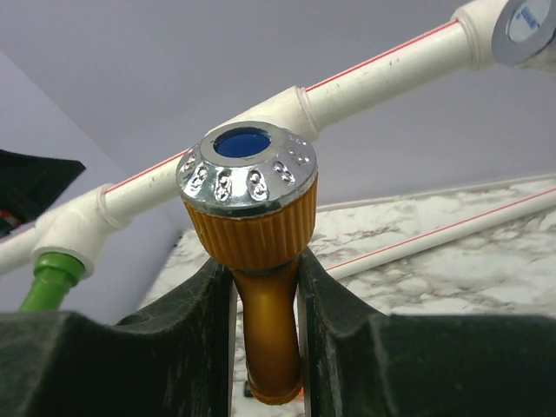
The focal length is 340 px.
Give me the range from the camera to the spot at pixel column 187, row 193. I need it in mm. Write numbers in words.
eighty-six millimetres
I'd like the distance from the camera to the spot at pixel column 211, row 160. I need it in mm. Write numbers in words.
eighty-nine millimetres
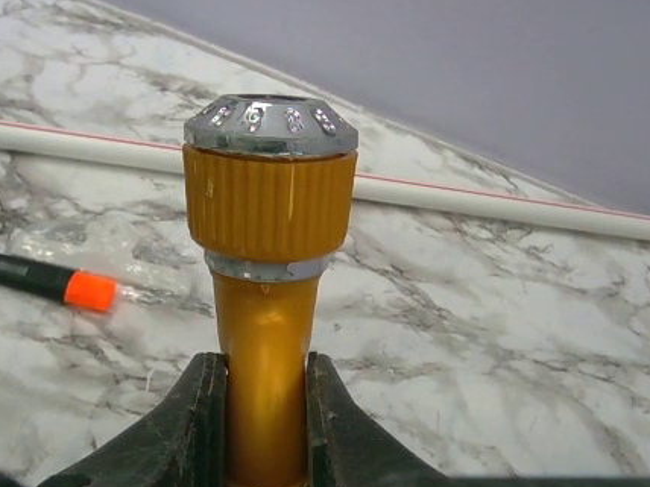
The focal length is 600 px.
Give me the range from the camera to the spot at pixel column 56, row 396. I need it in mm. Write numbers in words.
four hundred six millimetres
I'd like the distance from the camera to the spot at pixel column 123, row 109. I need it in mm. Write numbers in words.
six hundred twelve millimetres
